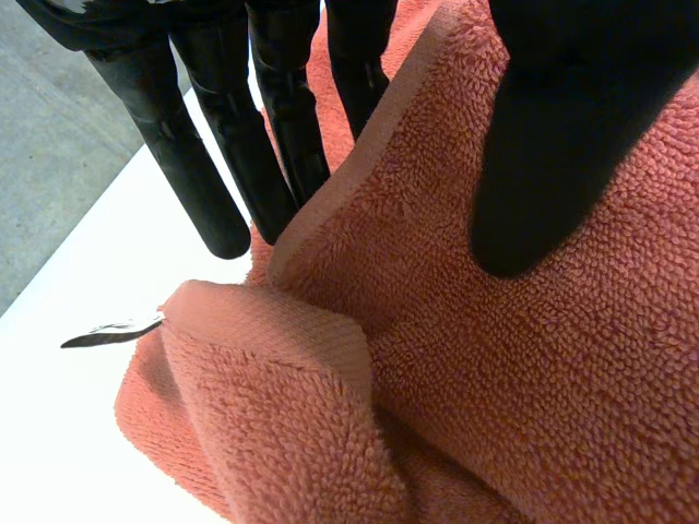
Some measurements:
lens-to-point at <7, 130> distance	50.5 cm
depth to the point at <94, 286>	45.1 cm
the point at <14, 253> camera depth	53.0 cm
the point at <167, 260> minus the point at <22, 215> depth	-12.1 cm
